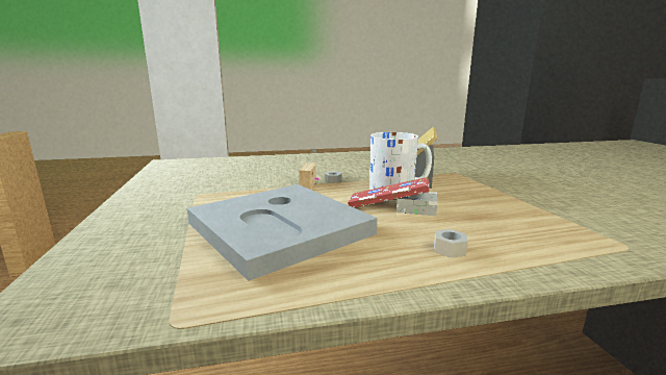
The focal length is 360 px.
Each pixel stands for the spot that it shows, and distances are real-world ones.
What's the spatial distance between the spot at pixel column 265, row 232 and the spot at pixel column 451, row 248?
around 23.6 cm
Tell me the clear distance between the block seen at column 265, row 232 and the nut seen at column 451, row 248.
around 8.0 cm
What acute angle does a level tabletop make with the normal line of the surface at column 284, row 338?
around 0 degrees
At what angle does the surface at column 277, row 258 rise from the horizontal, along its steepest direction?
around 90 degrees
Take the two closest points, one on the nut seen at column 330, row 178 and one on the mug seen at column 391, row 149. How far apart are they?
around 8.1 cm
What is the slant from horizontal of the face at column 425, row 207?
around 90 degrees
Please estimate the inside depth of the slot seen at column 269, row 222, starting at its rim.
around 0.7 cm
